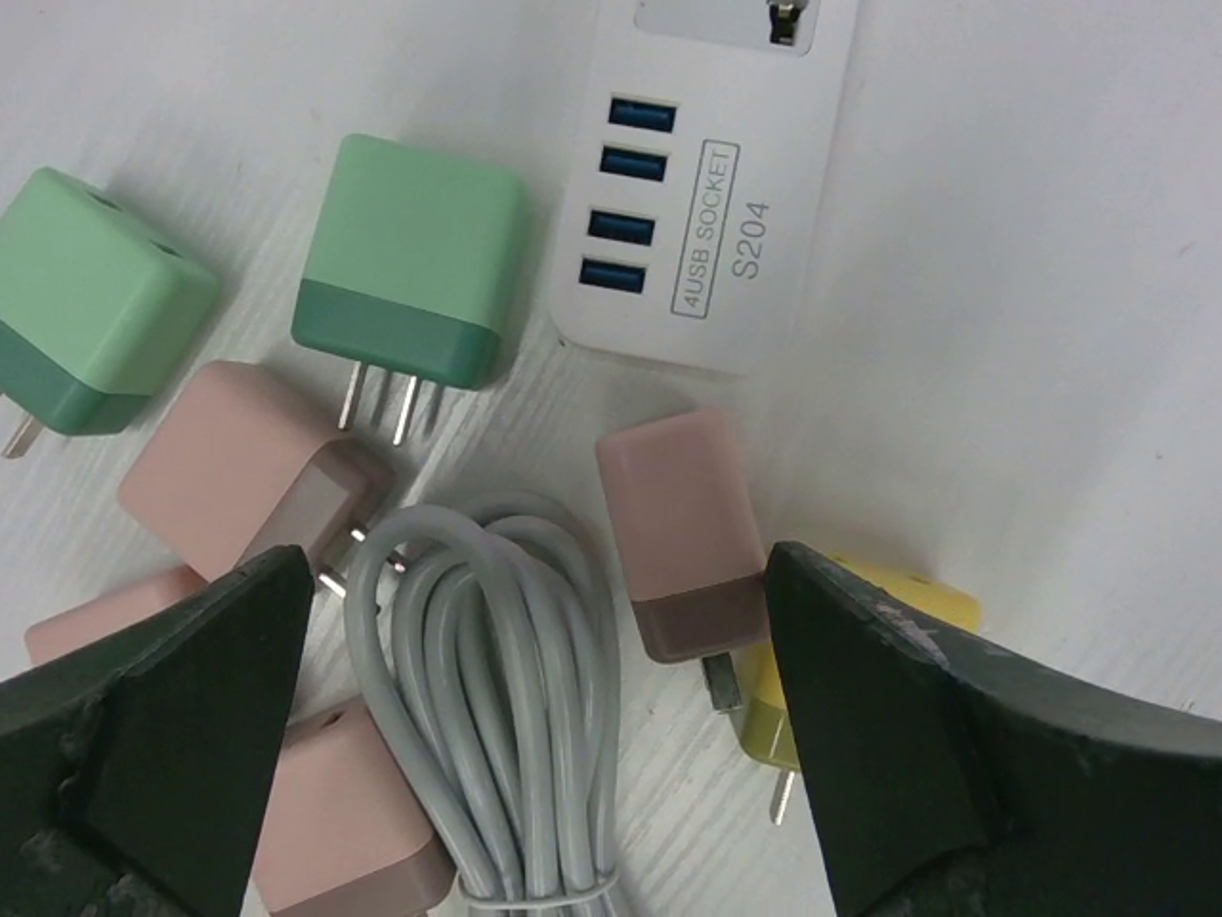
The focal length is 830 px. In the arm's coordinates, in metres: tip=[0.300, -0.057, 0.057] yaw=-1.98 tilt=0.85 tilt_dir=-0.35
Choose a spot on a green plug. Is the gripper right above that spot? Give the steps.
Green plug: at (77, 306)
Where the gripper would land: (548, 540)
Error right in the image ~ -0.098 m
Error up in the image ~ 0.051 m
Image right, in the arm's axes = (cos(yaw), sin(yaw)) = (cos(-1.98), sin(-1.98)) = (-0.398, -0.917)
Image up, in the arm's axes = (-sin(yaw), cos(yaw)) = (0.917, -0.398)
Move = error right * image right + error up * image up = -0.098 * (-0.398, -0.917) + 0.051 * (0.917, -0.398) = (0.086, 0.070) m
Goal = tip + move = (0.300, -0.057) + (0.086, 0.070) = (0.386, 0.013) m
Length of the move = sqrt(0.086**2 + 0.070**2) = 0.111 m
Lined up (within 0.02 m)? 0.111 >= 0.02, so no
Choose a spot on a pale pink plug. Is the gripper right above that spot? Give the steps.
Pale pink plug: at (251, 478)
Where the gripper would land: (548, 540)
Error right in the image ~ -0.062 m
Error up in the image ~ 0.015 m
Image right, in the arm's axes = (cos(yaw), sin(yaw)) = (cos(-1.98), sin(-1.98)) = (-0.398, -0.917)
Image up, in the arm's axes = (-sin(yaw), cos(yaw)) = (0.917, -0.398)
Move = error right * image right + error up * image up = -0.062 * (-0.398, -0.917) + 0.015 * (0.917, -0.398) = (0.038, 0.051) m
Goal = tip + move = (0.300, -0.057) + (0.038, 0.051) = (0.338, -0.006) m
Length of the move = sqrt(0.038**2 + 0.051**2) = 0.064 m
Lined up (within 0.02 m)? 0.064 >= 0.02, so no
